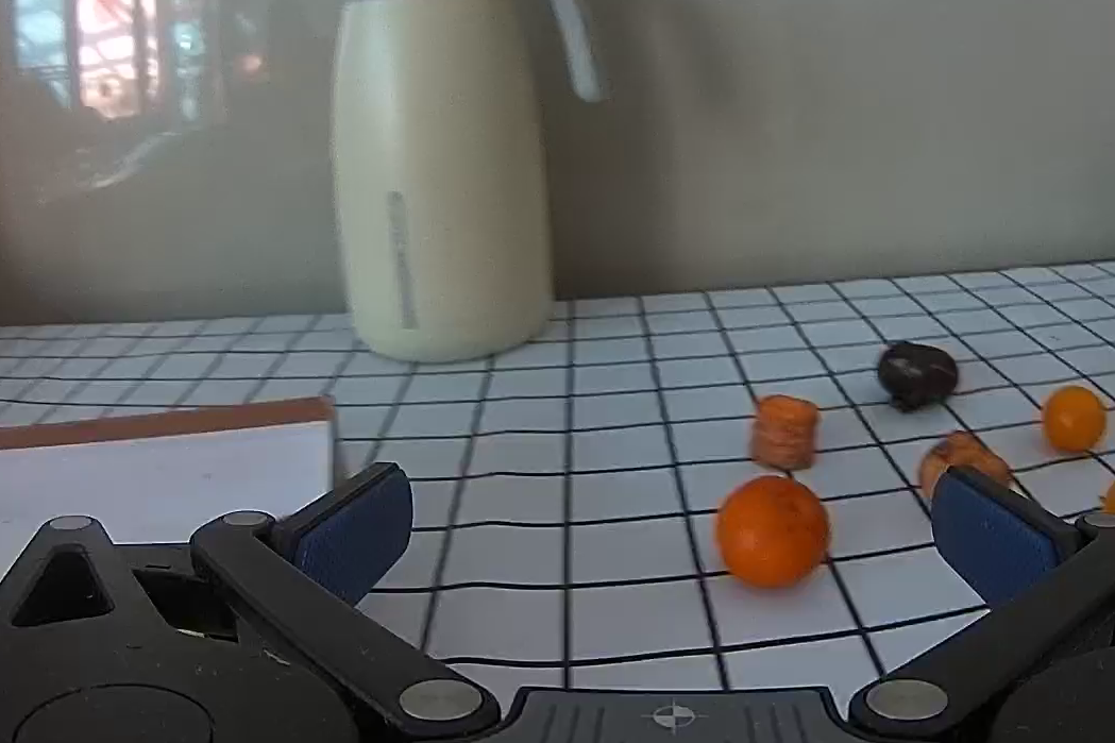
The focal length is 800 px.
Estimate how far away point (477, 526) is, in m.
0.301
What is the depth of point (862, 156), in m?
0.608
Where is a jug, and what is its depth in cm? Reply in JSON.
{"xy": [436, 113], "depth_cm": 42.8}
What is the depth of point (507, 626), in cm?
24.4
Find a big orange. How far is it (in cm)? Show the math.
Location: (772, 526)
Opposite edges: (718, 549), (826, 513)
Apparent span = sqrt((826 - 718)^2 + (549 - 513)^2) = 114 px
True span ≈ 3.9 cm
Depth = focal length * true span / apparent span = 800 * 3.9 / 114 = 27.4 cm
